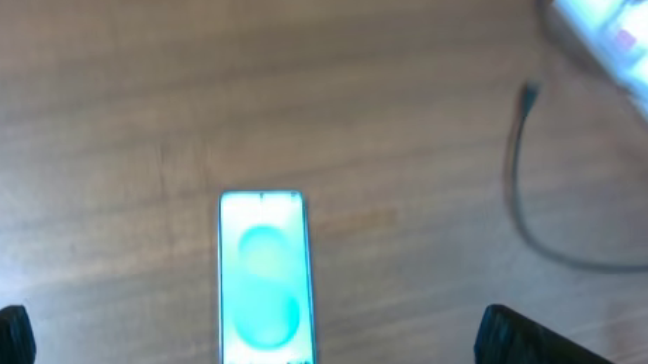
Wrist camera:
how far till the fingertips are even with the phone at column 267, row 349
I need it in centimeters. Return JSON. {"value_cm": 17.7}
How far is the phone laterally from where the fingertips are in centimeters? Return JSON. Count right as positive. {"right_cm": 0.8}
